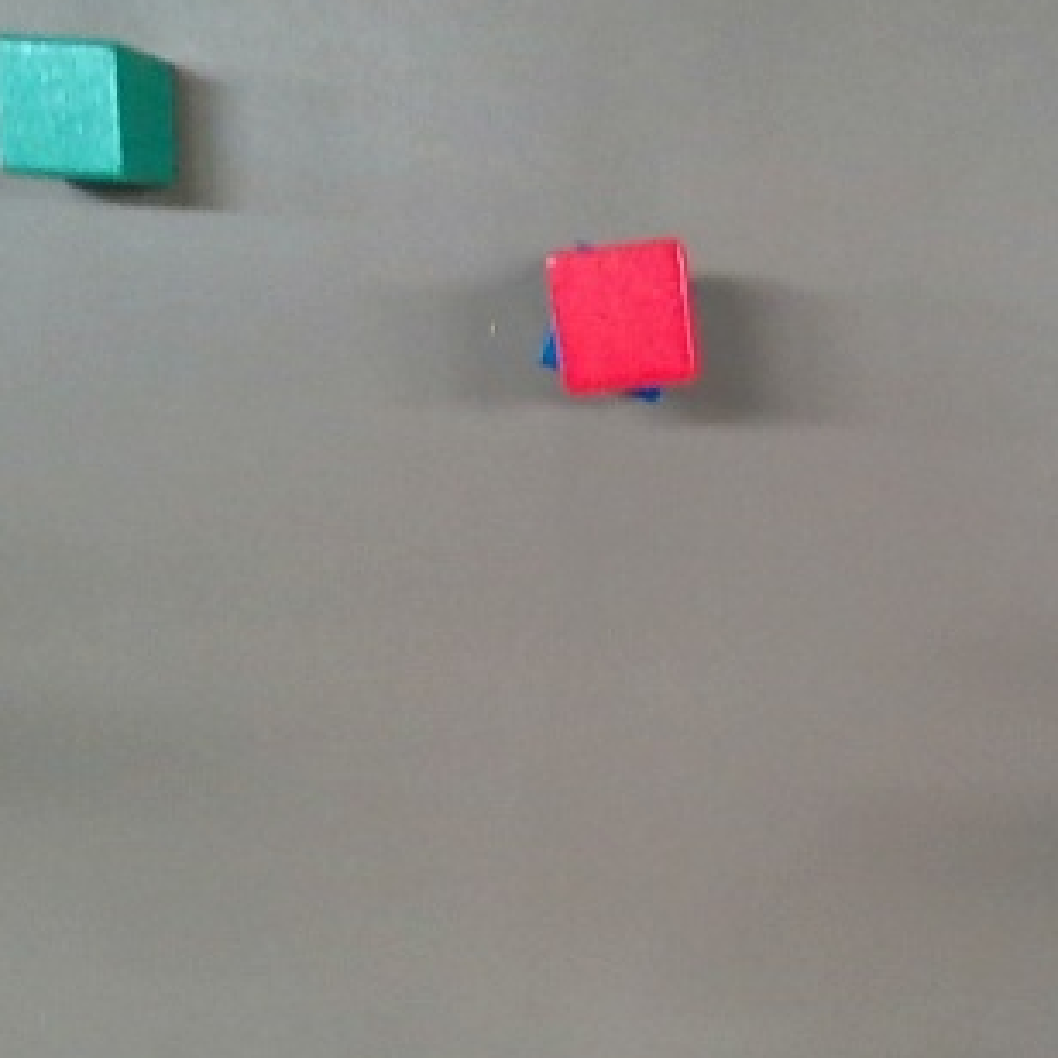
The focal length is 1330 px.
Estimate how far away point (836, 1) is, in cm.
54.0
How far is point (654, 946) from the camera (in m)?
0.65
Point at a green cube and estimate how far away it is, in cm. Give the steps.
Location: (77, 104)
Edge pixels: (77, 179), (87, 38)
Span in the image = √((87 − 77)² + (179 − 38)²) = 141 px
Actual span ≈ 5.2 cm
Depth = focal length × actual span ÷ span in the image = 1330 × 5.2 ÷ 141 = 49.0 cm
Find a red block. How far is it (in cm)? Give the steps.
Location: (620, 300)
Edge pixels: (613, 244), (630, 391)
Span in the image = √((630 − 613)² + (391 − 244)²) = 148 px
Actual span ≈ 5.2 cm
Depth = focal length × actual span ÷ span in the image = 1330 × 5.2 ÷ 148 = 46.7 cm
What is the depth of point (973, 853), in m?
0.63
